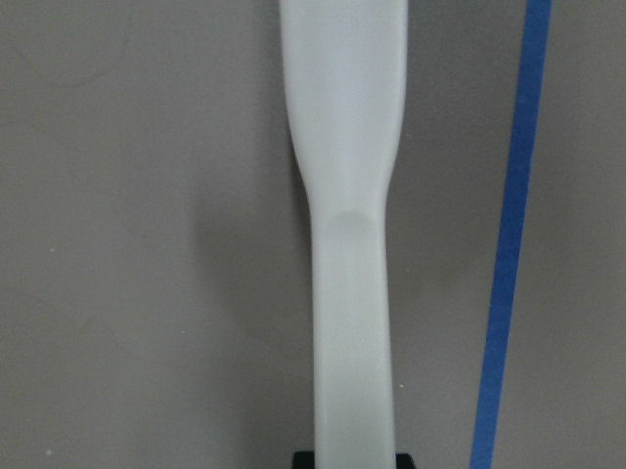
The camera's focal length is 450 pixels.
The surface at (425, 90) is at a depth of 19.0 cm.
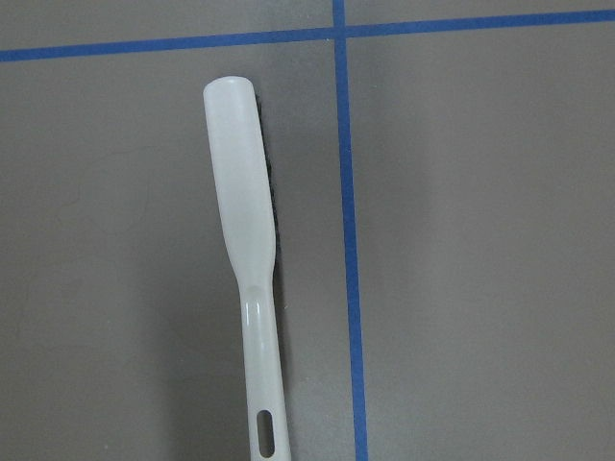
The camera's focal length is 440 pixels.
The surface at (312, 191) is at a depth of 37.2 cm.
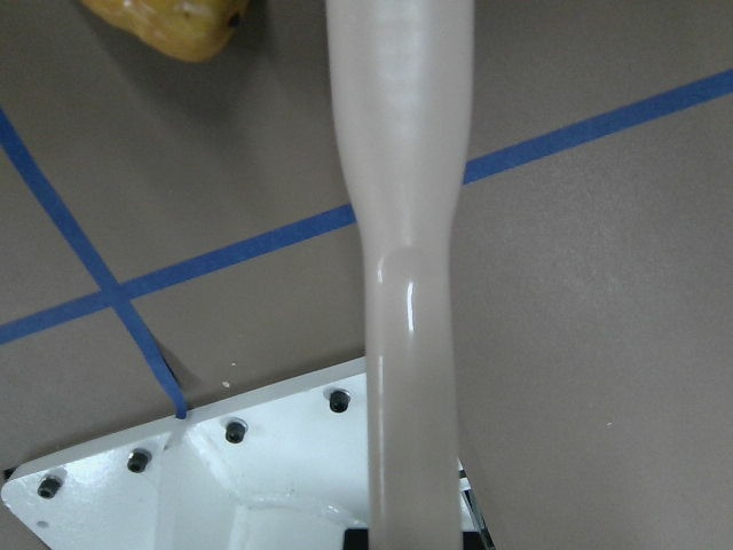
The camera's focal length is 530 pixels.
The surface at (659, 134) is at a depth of 23.1 cm.
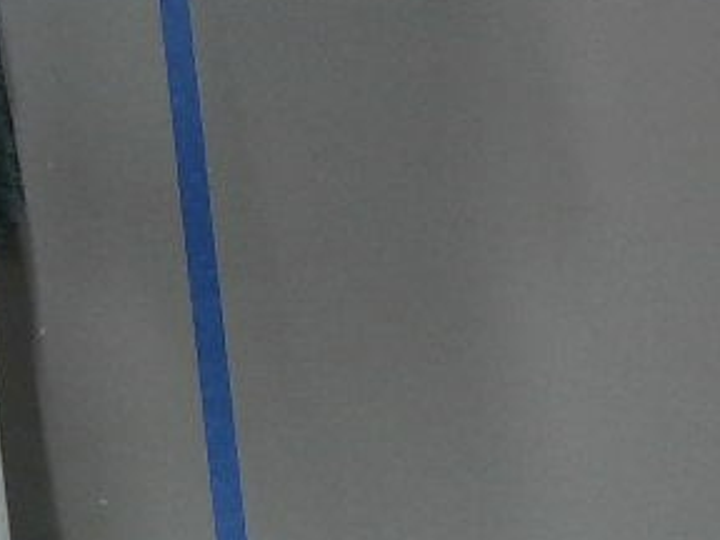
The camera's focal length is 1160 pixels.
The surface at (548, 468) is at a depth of 38.7 cm.
